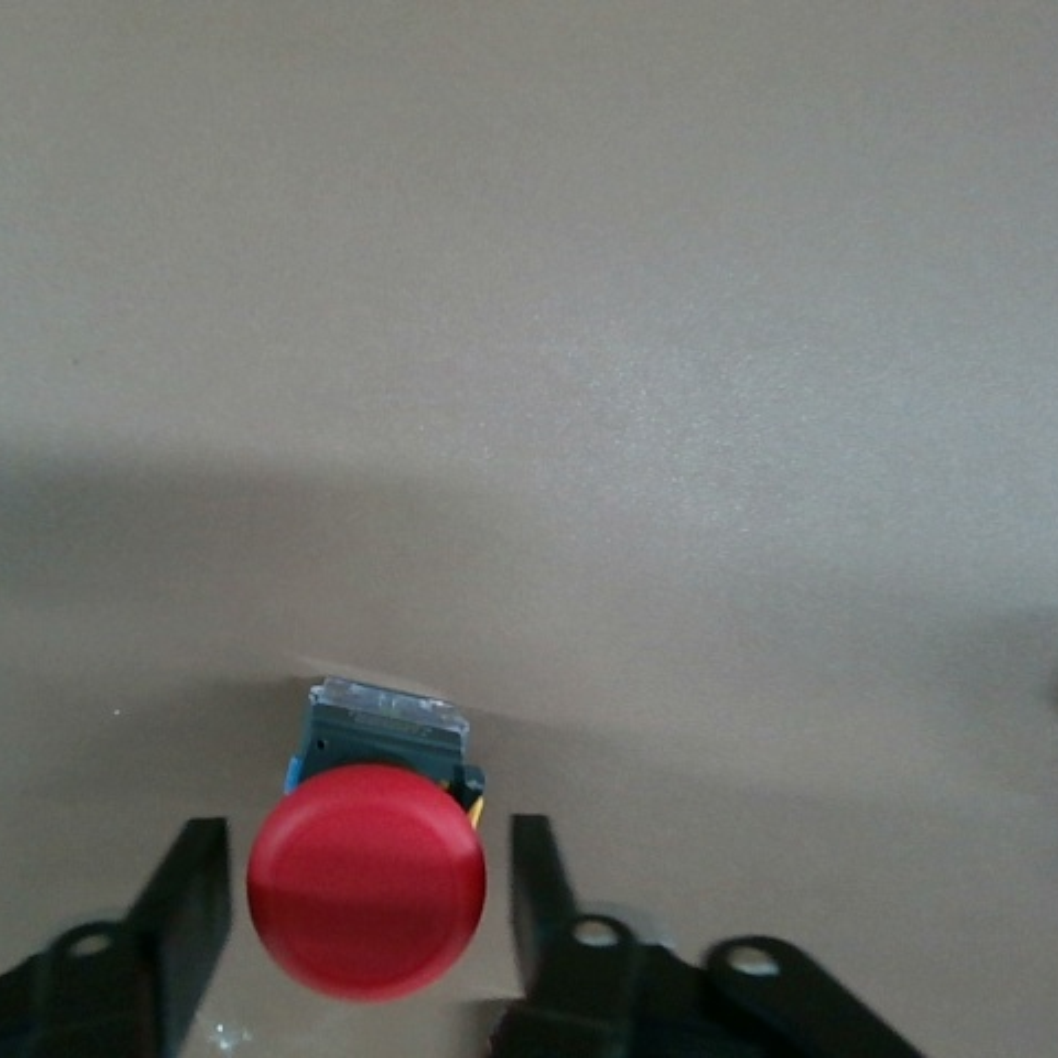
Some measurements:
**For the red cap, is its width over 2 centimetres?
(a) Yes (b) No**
a

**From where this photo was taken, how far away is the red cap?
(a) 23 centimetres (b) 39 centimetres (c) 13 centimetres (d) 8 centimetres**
c

